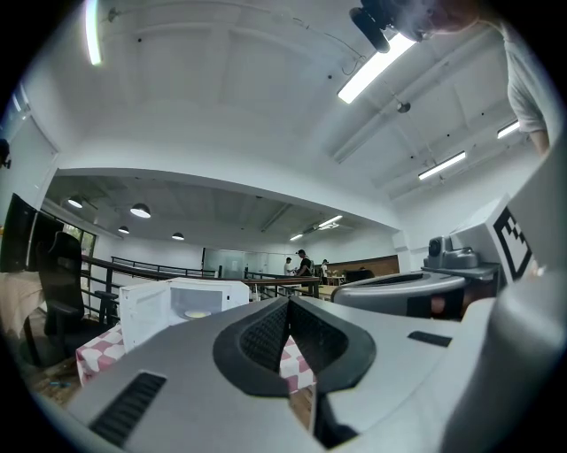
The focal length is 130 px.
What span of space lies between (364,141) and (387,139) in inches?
25.53

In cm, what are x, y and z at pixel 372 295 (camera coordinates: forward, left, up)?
(7.9, -6.1, -4.6)

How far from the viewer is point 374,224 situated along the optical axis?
2916 millimetres

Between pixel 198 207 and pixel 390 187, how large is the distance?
21.566 feet

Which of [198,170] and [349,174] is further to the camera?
[349,174]

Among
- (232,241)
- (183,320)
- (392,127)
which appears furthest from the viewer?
(232,241)

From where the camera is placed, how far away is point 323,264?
5.82 m

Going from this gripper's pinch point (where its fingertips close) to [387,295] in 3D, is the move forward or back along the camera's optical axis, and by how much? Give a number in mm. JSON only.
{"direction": "back", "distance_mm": 38}

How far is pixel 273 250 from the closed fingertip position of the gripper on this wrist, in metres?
6.16

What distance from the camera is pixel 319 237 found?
615.1 centimetres

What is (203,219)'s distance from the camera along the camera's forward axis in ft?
18.04

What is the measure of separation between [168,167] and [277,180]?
4.899ft

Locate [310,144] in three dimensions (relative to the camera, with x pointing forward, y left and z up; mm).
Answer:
(2519, -531, 1784)

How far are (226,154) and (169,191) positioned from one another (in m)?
3.40

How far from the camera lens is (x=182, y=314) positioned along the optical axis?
0.57 metres

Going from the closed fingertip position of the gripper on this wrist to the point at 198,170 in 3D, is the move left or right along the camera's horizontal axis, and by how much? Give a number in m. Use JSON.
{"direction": "left", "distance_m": 1.101}

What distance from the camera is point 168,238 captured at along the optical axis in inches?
189.84

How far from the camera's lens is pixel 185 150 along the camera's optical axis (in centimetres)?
144.3

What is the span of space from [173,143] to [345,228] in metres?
5.72

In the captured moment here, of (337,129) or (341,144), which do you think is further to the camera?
(341,144)

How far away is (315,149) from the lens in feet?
8.36

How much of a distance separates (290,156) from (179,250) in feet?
19.41

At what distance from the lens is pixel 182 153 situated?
1.42 m

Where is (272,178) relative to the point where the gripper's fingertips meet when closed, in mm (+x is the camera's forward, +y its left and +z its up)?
(1781, 196, 804)

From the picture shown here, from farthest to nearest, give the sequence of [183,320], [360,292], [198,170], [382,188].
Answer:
1. [382,188]
2. [198,170]
3. [183,320]
4. [360,292]

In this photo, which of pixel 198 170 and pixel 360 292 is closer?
pixel 360 292

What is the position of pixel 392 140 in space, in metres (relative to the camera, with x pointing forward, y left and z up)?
(2.035, -2.245, 1.864)
